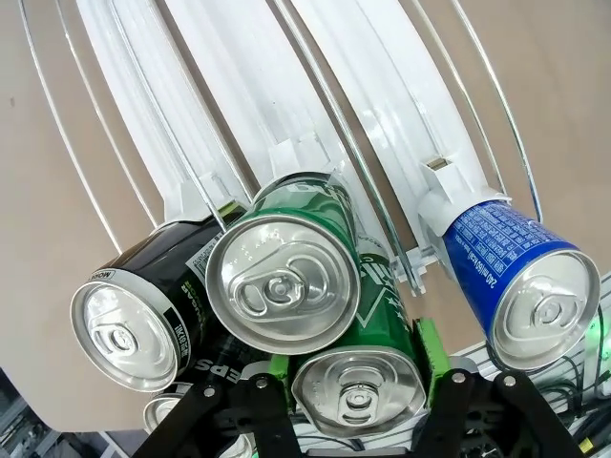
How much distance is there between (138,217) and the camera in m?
0.267

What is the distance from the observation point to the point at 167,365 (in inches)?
4.71

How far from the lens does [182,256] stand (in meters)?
0.146

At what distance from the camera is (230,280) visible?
0.112 meters

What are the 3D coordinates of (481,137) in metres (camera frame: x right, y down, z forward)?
(0.125, -0.068, 0.217)

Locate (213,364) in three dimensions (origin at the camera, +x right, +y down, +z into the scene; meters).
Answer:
(-0.041, 0.059, 0.145)

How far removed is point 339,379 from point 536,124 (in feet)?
0.752

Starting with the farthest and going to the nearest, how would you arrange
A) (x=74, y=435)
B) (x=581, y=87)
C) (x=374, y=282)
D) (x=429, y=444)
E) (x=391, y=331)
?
1. (x=74, y=435)
2. (x=581, y=87)
3. (x=374, y=282)
4. (x=391, y=331)
5. (x=429, y=444)

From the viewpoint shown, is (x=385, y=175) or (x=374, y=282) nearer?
(x=374, y=282)

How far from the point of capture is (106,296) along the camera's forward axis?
11.7cm

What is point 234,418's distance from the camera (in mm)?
93

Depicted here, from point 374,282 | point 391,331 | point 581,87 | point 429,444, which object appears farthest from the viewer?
point 581,87

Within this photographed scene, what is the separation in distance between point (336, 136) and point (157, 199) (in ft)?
0.489

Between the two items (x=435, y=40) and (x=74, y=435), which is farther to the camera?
(x=74, y=435)

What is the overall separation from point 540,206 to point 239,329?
0.790ft

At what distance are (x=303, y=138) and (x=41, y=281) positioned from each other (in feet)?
1.080

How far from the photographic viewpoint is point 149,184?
25.7 cm

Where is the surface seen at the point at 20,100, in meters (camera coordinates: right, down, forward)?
(-0.288, -0.134, 0.245)

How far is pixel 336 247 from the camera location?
0.345 feet

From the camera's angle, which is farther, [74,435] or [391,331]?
[74,435]

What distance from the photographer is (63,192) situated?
269 millimetres

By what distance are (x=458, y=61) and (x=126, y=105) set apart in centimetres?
24.7

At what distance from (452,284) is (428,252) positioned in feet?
0.135
